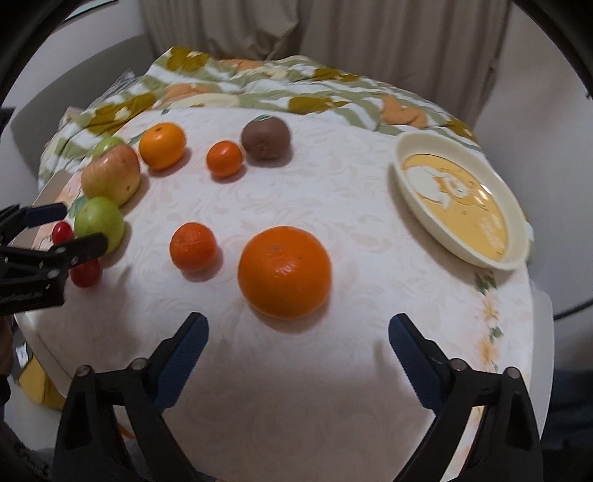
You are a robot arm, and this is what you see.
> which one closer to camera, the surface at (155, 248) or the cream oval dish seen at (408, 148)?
Pretty sure it's the surface at (155, 248).
